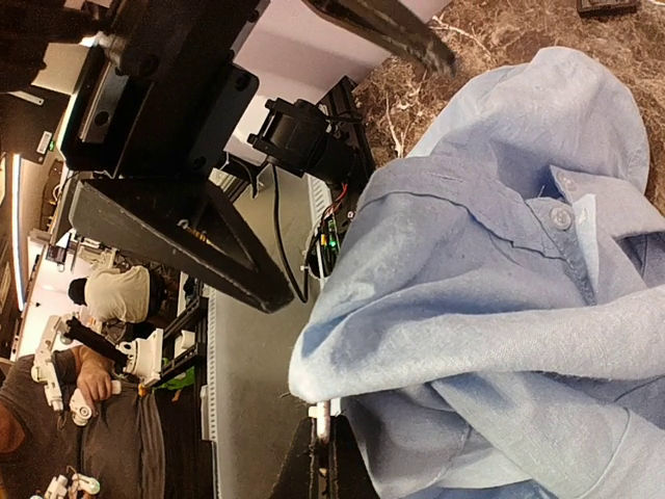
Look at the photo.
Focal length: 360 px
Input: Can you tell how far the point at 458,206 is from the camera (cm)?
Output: 12.5 cm
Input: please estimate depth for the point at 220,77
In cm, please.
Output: 12.5 cm
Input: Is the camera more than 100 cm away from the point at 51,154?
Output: no
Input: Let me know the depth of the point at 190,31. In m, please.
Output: 0.101 m
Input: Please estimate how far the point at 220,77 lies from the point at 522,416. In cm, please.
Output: 15.2 cm
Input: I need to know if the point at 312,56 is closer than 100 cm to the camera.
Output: yes
